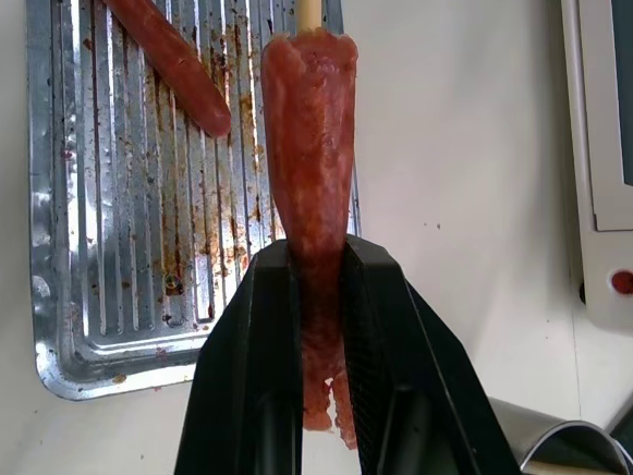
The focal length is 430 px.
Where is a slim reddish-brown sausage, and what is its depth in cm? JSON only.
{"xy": [309, 159], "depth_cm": 8.2}
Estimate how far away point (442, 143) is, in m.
0.247
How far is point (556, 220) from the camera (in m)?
0.273
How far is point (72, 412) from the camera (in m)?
0.172
